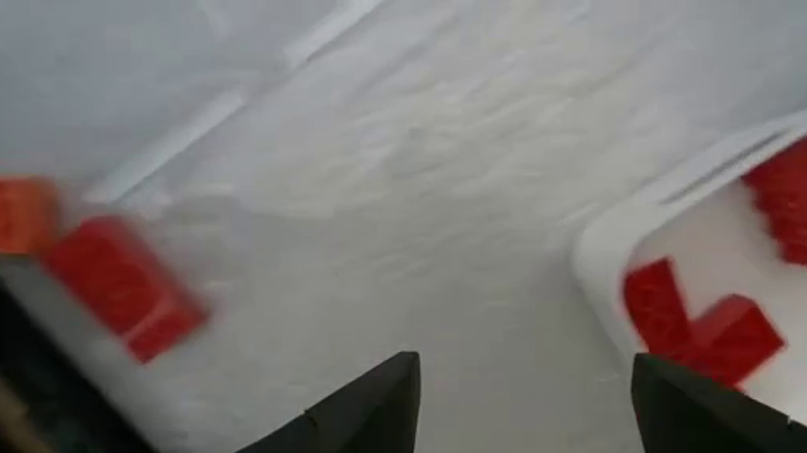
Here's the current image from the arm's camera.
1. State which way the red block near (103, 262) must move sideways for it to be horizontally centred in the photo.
Right.
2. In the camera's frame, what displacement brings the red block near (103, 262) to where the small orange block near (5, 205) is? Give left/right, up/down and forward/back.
Left 3.4cm; up 2.4cm; back 1.2cm.
